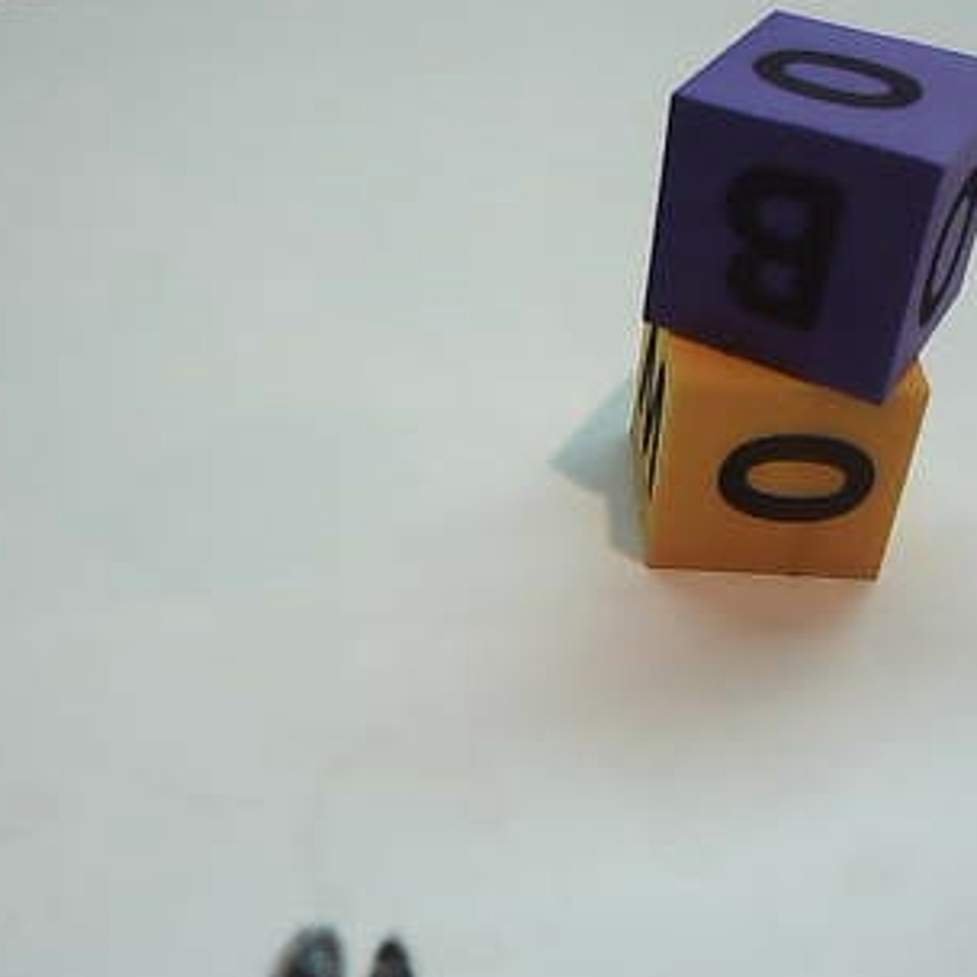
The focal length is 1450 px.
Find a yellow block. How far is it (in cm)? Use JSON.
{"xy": [766, 470], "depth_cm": 29.4}
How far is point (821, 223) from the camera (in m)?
0.264
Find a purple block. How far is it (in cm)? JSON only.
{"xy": [830, 159], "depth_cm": 25.7}
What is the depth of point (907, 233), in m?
0.257
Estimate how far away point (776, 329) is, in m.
0.280
